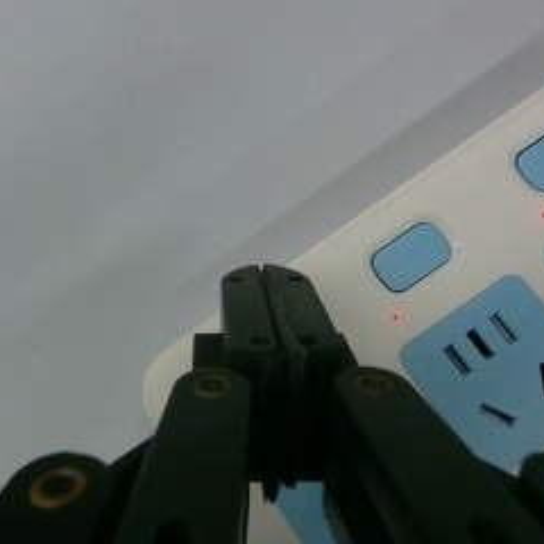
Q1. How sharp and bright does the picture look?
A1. It is slightly soft and rather dim, with the gripper looking very dark.

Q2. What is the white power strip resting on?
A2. A plain pale grey surface

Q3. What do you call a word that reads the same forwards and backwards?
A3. A palindrome

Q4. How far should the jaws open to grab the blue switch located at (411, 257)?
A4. About 1.1 cm, judging by the image.

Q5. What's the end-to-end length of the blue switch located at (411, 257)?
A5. Probably 1.8 cm.

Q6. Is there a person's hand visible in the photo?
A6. No, there isn't.

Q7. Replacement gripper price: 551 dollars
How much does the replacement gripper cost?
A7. 551 dollars

